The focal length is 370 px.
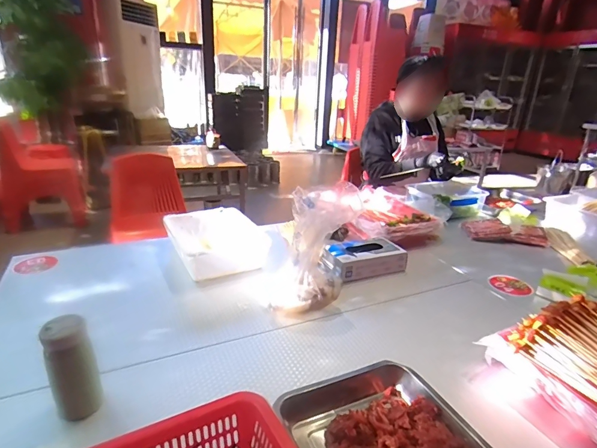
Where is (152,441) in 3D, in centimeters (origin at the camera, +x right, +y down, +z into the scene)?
(-17.7, 26.5, 45.6)

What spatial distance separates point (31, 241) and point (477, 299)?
2334 millimetres

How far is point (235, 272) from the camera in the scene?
3.358 feet

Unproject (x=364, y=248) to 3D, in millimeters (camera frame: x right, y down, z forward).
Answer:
(193, 72, 1088)

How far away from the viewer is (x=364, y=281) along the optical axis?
1038mm

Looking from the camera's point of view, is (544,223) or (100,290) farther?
(544,223)

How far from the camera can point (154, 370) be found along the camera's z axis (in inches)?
26.78

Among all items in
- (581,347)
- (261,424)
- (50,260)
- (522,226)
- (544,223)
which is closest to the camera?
(261,424)

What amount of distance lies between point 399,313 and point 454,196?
87.5cm

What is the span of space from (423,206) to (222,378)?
3.057 ft

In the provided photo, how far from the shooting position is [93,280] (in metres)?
0.97

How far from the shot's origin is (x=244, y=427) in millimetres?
520

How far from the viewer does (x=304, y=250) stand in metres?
0.93

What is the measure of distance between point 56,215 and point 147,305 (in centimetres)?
187.4

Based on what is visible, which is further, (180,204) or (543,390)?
(180,204)

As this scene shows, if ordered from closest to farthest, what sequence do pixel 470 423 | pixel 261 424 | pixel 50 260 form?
pixel 261 424 → pixel 470 423 → pixel 50 260

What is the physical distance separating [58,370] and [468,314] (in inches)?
33.75

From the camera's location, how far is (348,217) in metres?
0.88

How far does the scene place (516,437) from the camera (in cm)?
59.1

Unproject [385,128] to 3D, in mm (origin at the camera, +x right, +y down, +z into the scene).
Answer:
(401, -437, 1716)

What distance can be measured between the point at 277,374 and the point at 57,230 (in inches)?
86.70

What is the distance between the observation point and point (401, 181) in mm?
1755

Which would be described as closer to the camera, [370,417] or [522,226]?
[370,417]
